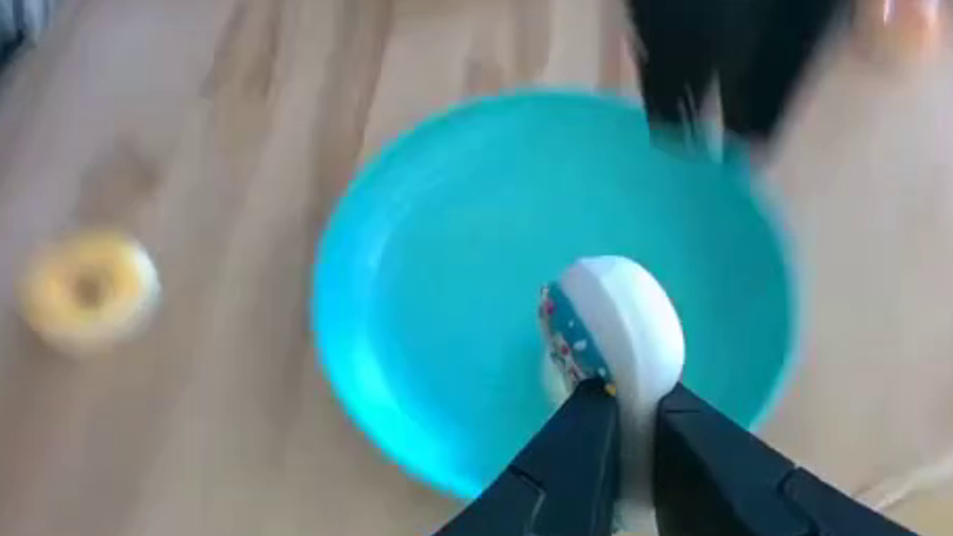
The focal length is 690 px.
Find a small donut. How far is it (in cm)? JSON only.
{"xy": [91, 277], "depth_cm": 27.7}
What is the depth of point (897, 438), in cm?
27.5
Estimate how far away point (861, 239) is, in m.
0.320
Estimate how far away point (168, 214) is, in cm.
31.1
